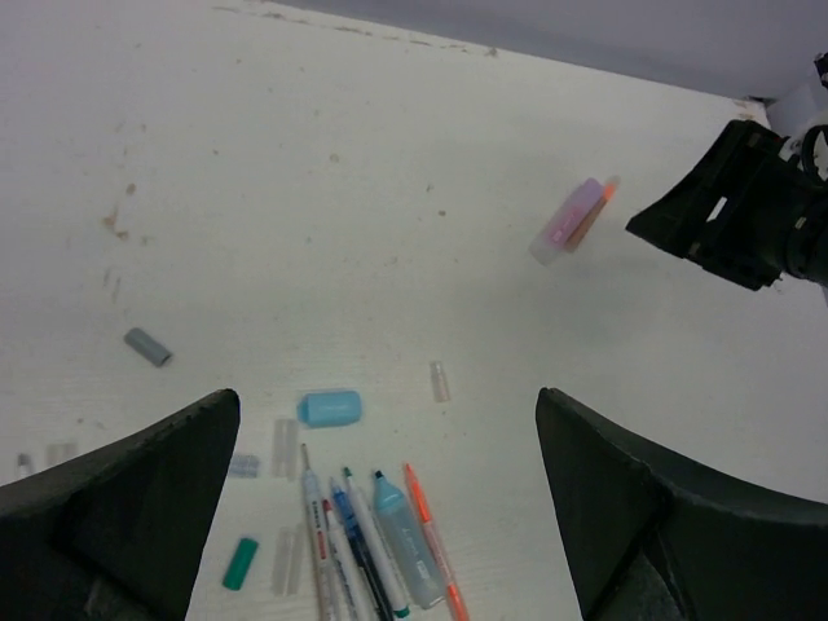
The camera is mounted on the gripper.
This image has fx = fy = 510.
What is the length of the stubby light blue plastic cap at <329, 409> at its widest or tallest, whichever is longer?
Approximately 1.9 in.

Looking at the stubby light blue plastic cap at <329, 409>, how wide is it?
Looks like 1.0 in.

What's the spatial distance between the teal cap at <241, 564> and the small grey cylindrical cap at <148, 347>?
Around 6.2 in.

